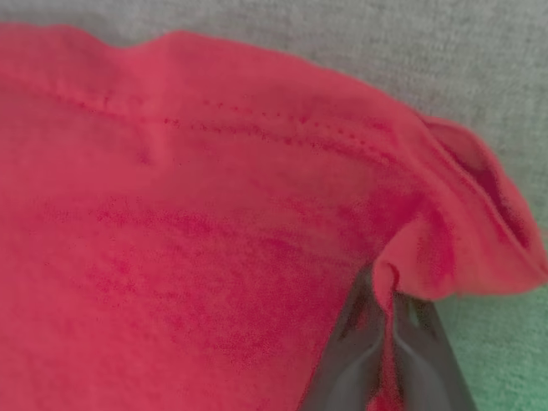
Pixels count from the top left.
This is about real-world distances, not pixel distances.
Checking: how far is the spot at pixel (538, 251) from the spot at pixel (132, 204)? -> Estimated: 98 millimeters.
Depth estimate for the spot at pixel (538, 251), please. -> Estimated at 82 millimeters.
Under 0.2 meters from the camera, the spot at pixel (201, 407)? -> Yep.
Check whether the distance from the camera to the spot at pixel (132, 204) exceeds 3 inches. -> Yep.
